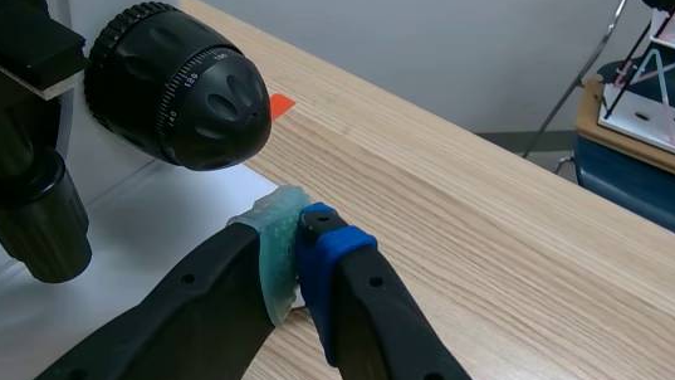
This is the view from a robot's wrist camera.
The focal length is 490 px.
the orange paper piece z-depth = 0.39 m
